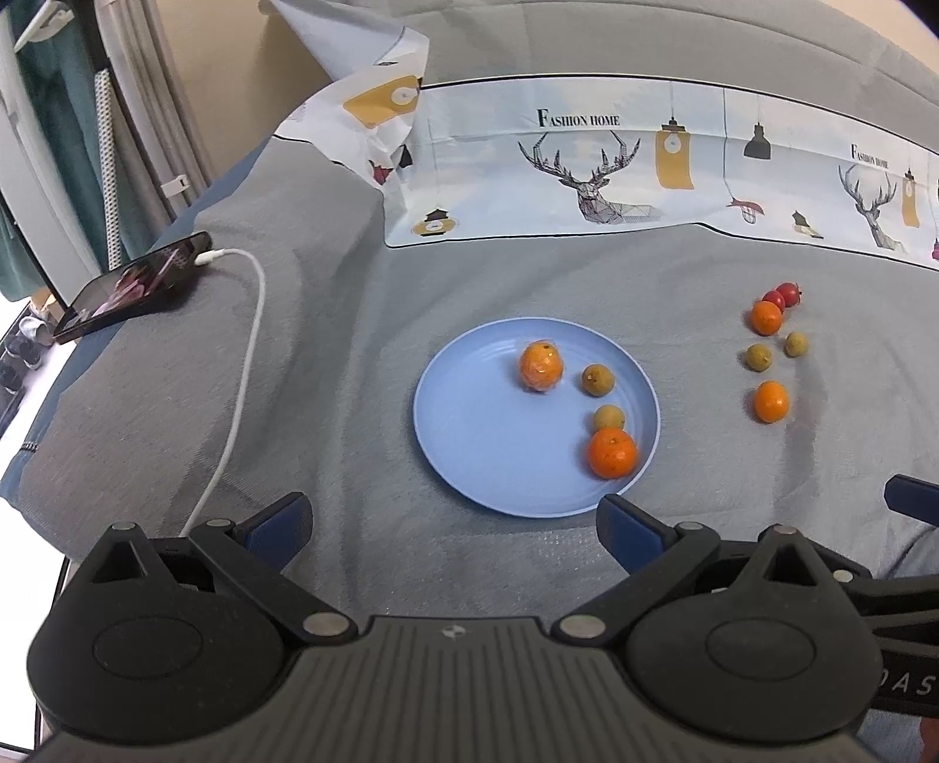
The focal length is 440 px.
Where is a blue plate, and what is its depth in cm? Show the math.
Location: (470, 446)
Edge pixels: (412, 418), (659, 418)
Size in pixels = 659 − 412 = 247 px
Physical size ≈ 19.5 cm
Distance from the camera = focal length × physical size ÷ size in pixels = 440 × 19.5 ÷ 247 = 34.7 cm
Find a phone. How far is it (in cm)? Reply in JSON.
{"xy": [135, 288], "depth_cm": 24.2}
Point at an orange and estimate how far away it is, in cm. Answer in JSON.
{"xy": [770, 401], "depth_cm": 31.3}
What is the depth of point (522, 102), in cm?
52.8
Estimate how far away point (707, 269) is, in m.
0.454
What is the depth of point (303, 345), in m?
0.316
